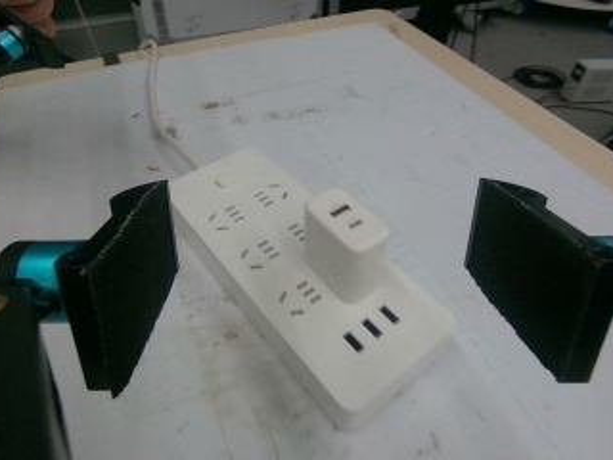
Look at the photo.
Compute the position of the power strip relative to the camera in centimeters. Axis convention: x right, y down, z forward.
(3.6, 6.3, 22.7)
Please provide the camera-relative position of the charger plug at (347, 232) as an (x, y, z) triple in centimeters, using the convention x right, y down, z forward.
(3.1, 0.2, 21.7)
